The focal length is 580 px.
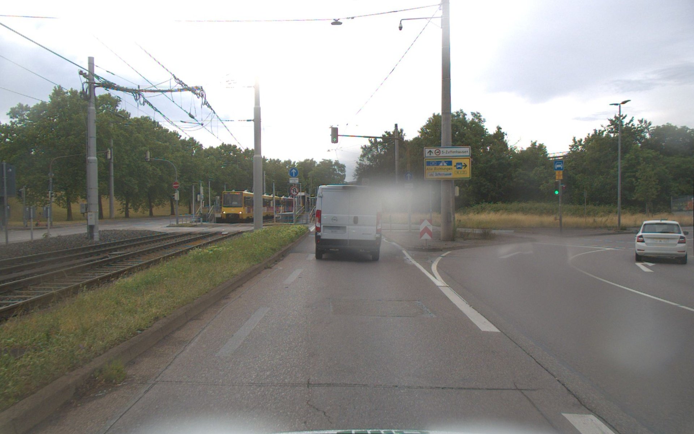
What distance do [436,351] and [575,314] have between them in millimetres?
3438

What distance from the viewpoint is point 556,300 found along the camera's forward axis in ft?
33.9

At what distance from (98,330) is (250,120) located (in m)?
24.7

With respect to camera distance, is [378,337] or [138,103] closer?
[378,337]

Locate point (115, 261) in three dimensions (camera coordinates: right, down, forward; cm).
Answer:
(-720, 139, 1775)

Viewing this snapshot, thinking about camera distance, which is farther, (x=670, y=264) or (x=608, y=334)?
(x=670, y=264)

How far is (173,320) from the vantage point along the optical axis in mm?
7141

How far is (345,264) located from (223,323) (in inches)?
317

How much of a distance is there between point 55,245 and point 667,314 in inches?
889

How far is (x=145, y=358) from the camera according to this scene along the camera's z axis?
5888 millimetres

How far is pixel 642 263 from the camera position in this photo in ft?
61.5

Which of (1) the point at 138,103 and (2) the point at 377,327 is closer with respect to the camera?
(2) the point at 377,327

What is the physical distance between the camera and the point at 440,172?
28.3m

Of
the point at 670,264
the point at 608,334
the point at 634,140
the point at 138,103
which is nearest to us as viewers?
the point at 608,334

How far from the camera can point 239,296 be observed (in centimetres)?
997

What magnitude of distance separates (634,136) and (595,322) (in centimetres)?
7253

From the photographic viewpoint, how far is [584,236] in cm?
3426

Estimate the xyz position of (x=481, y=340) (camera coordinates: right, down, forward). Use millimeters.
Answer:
(1502, 1419, 6823)

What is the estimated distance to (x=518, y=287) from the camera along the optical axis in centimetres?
1191

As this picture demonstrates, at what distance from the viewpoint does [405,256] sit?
19350 mm

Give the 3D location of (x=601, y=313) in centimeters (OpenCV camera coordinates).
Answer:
(382, 146, 895)

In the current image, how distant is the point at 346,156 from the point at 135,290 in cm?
5367

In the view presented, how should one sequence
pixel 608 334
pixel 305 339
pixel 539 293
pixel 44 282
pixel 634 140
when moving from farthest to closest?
pixel 634 140, pixel 44 282, pixel 539 293, pixel 608 334, pixel 305 339
